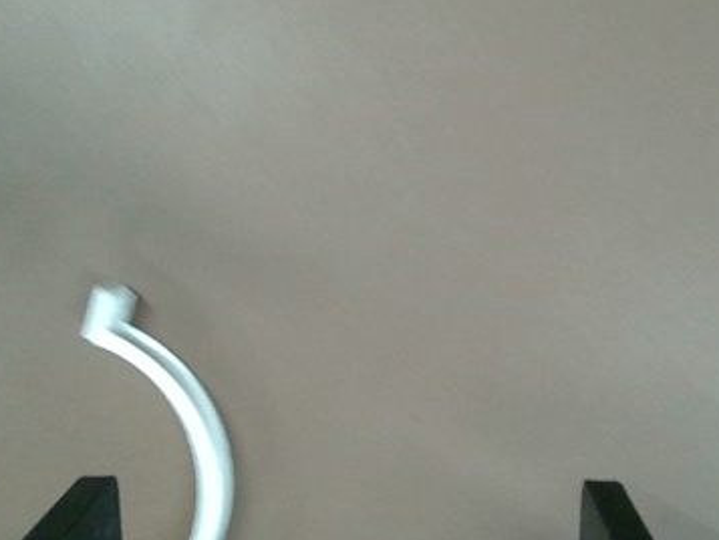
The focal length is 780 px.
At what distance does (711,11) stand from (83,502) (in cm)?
35.9

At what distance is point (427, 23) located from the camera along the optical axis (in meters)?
0.382

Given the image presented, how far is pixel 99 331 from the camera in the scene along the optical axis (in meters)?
0.381

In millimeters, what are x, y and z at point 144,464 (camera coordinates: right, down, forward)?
(-109, 98, 409)

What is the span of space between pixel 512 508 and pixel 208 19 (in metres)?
0.290

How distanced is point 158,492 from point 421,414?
0.141 m

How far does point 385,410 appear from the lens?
0.395m

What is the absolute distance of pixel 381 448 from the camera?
15.60 inches

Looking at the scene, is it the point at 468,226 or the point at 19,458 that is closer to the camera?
the point at 468,226

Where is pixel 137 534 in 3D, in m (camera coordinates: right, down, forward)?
(-0.112, 0.135, 0.411)

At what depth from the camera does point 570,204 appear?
1.248 ft

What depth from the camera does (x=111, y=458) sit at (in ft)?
1.345

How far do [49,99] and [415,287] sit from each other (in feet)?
0.692

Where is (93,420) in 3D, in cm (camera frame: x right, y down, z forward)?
(-13.5, 7.6, 41.0)

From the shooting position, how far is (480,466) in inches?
15.43

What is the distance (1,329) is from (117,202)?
0.090 meters

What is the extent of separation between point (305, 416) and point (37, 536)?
0.892 feet

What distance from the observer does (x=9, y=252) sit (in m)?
0.409

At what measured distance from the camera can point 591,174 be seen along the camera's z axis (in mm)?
379
